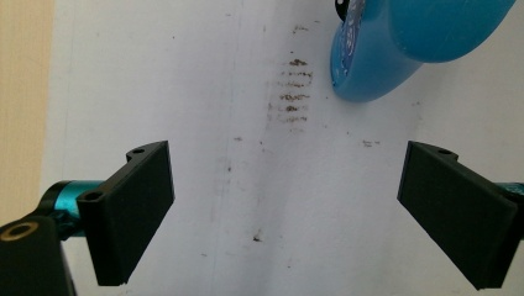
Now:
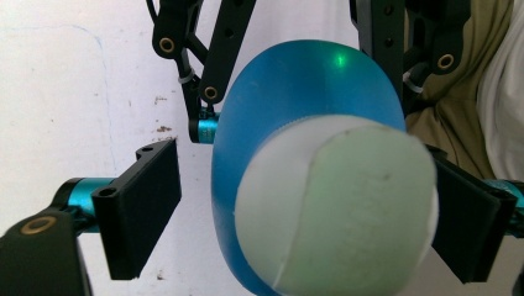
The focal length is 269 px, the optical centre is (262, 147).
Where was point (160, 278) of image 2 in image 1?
[256, 239]
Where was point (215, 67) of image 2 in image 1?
out of view
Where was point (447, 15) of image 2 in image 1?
out of view
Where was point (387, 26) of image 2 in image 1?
out of view
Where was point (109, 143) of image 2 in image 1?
[231, 71]
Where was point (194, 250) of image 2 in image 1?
[305, 212]
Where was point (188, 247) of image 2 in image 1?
[298, 206]
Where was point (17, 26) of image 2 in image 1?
out of view
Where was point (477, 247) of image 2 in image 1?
on the gripper
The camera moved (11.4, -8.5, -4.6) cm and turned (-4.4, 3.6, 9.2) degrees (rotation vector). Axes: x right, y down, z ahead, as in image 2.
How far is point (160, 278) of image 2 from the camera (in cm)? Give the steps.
Match in image 1: (256, 239)
Lens distortion: small
With the camera's turn undone = (256, 239) rotated by (4.4, -3.6, -9.2) degrees = (252, 218)
Shift in x = 252 - 160 = 92 px
Pixels from centre = 252 - 262 = -10 px
Depth = (focal length * move right - pixels from centre * move ahead) / shift = (269 * 11.4 - (-10) * (-4.6)) / 92 = (3066.6 - 46) / 92 = 3020.6 / 92 = 32.8 cm
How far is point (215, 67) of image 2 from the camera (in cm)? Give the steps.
Match in image 1: out of view, so can't triangulate
Depth: about 10.4 cm
